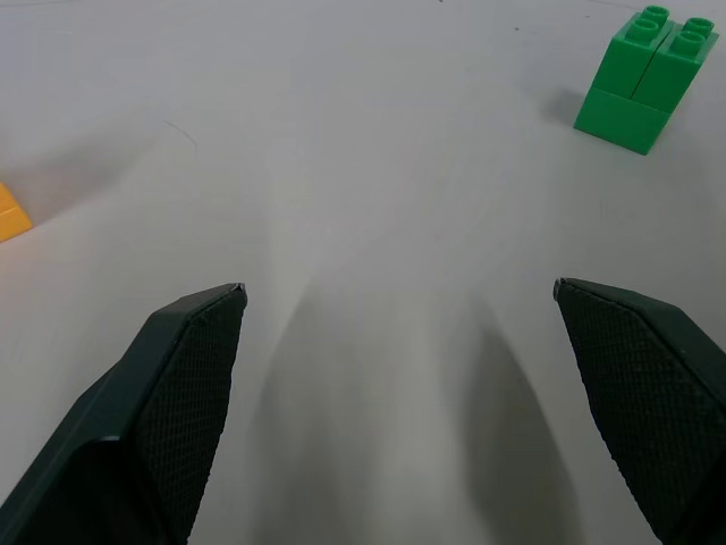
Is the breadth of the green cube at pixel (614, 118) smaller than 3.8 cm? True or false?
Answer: True
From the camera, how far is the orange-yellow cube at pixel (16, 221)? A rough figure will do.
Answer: Looks like 14 cm.
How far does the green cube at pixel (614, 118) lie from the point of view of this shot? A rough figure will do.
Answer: Depth: 18 cm.
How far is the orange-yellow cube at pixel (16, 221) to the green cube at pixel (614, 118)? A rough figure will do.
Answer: Estimated: 22 cm.
